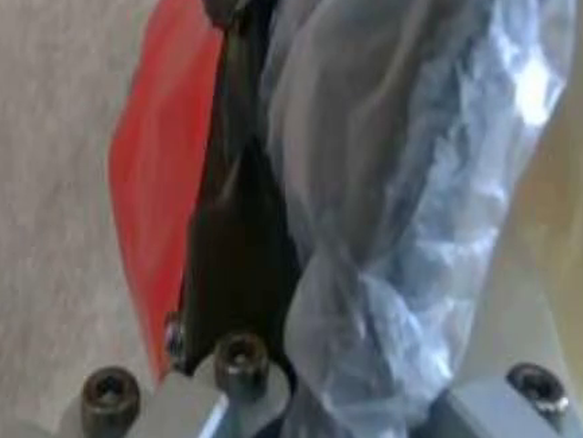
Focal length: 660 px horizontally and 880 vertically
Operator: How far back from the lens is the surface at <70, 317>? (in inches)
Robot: 16.2 in
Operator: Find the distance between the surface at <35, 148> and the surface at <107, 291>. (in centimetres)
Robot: 8.4 cm
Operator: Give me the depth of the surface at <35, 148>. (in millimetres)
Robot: 408 mm
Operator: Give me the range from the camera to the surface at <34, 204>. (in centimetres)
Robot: 40.4 cm
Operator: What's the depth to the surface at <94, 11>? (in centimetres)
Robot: 44.9 cm
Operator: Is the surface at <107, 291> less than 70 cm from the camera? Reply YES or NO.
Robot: YES
